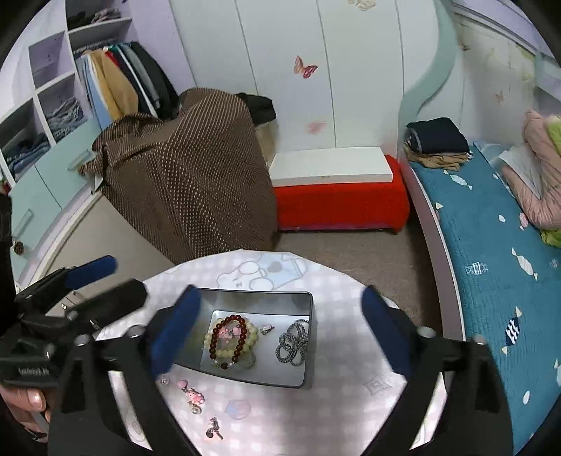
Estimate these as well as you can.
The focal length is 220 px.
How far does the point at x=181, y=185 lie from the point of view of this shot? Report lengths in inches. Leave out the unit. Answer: 22.4
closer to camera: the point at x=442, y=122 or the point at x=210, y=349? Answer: point at x=210, y=349
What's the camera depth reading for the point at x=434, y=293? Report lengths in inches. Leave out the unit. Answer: 32.3
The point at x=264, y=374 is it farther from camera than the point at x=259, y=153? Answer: No.
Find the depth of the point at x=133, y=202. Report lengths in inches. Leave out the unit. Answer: 28.3
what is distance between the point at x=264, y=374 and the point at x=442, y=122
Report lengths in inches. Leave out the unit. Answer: 48.5
